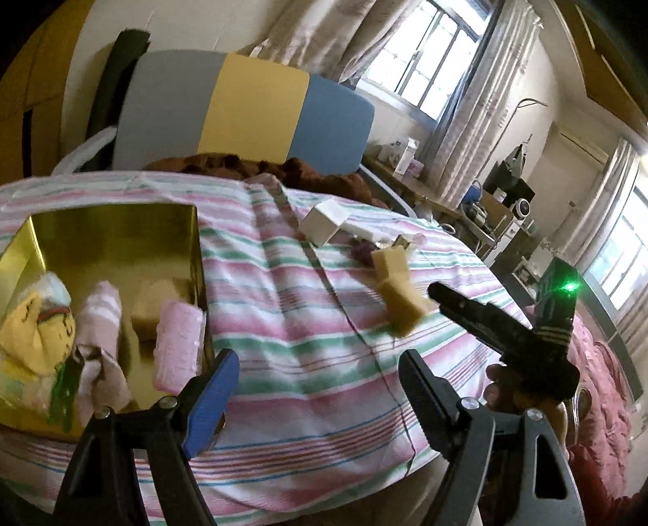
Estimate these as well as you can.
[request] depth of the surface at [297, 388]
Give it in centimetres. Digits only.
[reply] 21.6
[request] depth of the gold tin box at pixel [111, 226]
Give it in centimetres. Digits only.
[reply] 24.2
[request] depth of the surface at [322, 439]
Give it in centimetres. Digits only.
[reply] 18.1
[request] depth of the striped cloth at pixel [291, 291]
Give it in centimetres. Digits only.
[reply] 30.9
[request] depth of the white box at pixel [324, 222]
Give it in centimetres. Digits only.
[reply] 39.4
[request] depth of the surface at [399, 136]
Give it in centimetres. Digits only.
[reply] 149.7
